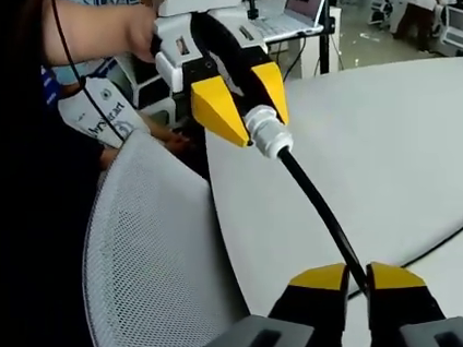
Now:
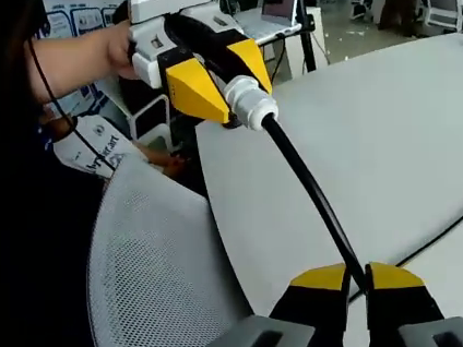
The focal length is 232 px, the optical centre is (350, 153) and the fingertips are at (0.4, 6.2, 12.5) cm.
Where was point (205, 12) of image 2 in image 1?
[233, 18]
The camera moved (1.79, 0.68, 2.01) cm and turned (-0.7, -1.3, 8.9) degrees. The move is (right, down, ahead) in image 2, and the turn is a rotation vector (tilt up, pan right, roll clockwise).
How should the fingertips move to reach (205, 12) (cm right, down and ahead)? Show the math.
Same point in image 1: (233, 18)
Lens distortion: too large to triangulate
Estimated depth ~ 13.7 cm
Right of the camera ~ -11.9 cm
Down from the camera ~ -11.6 cm
From the fingertips = (right, down, depth) - fingertips = (-11.9, -11.6, 13.7) - (0.4, 6.2, 12.5) = (-12.3, -17.8, 1.2) cm
Between the fingers? no
